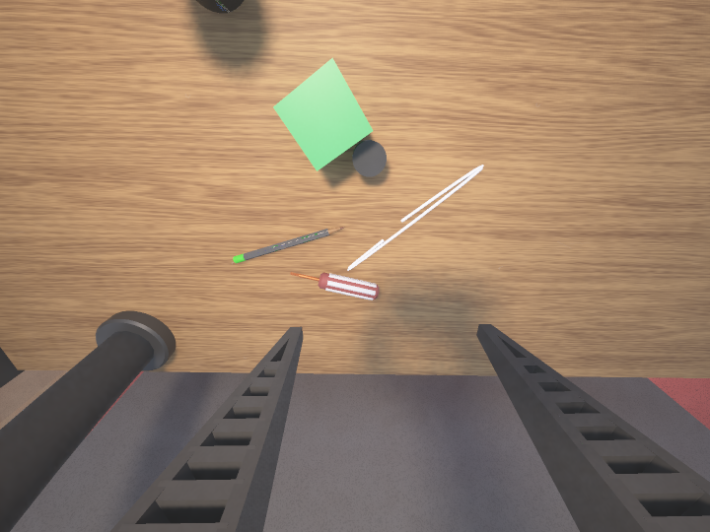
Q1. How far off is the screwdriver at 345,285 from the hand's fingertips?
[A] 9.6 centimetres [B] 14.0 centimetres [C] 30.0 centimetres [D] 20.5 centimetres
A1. D

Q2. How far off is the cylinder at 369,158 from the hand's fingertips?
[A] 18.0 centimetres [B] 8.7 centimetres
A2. A

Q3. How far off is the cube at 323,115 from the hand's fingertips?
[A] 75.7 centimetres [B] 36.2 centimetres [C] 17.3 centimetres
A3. C

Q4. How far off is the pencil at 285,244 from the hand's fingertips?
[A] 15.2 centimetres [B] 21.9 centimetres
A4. B

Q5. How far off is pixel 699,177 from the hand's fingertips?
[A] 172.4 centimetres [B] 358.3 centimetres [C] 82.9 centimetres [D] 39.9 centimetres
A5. D

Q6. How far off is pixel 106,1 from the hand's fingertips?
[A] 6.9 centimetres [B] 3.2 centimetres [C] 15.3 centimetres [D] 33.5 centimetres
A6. D

